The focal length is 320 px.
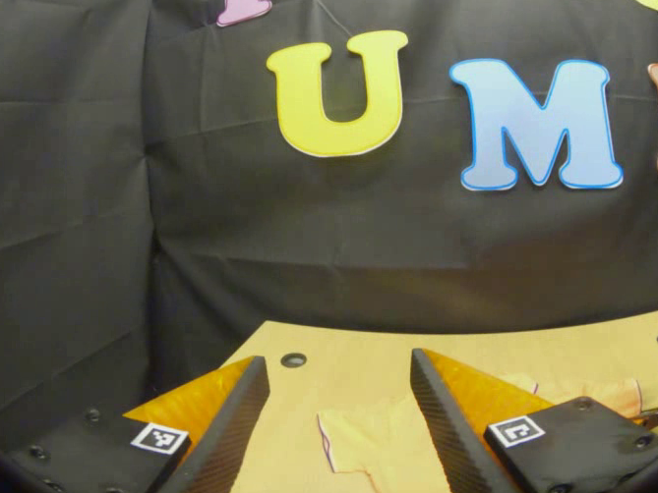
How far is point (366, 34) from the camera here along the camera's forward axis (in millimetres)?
667

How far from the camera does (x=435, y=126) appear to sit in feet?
2.188

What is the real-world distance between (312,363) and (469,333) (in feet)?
1.300

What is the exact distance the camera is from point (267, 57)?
779 mm

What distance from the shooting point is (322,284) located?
0.815 meters

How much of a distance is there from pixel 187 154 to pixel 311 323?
703 millimetres

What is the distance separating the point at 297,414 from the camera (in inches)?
20.64

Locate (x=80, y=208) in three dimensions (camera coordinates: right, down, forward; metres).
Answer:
(-0.751, -0.103, 0.725)

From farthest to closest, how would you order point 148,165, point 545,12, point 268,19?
point 148,165 > point 268,19 > point 545,12

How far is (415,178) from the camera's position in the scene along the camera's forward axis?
0.706 m

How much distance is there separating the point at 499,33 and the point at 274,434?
1146 mm

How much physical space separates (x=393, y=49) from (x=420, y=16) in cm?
16.2

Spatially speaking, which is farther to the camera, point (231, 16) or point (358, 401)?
point (231, 16)

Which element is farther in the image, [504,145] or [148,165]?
[148,165]

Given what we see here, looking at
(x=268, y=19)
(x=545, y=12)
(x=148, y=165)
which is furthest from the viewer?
(x=148, y=165)

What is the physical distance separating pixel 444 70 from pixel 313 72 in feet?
1.158

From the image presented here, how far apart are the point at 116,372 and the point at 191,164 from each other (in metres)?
0.823

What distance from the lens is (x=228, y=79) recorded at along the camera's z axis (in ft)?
2.690

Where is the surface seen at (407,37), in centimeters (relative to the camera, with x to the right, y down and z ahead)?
(21.1, -62.4, 64.3)

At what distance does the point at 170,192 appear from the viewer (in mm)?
941

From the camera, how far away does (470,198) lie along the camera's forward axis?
2.171ft

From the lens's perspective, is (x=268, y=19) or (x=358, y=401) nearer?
(x=358, y=401)

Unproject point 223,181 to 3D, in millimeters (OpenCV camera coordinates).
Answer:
(-311, -213, 870)
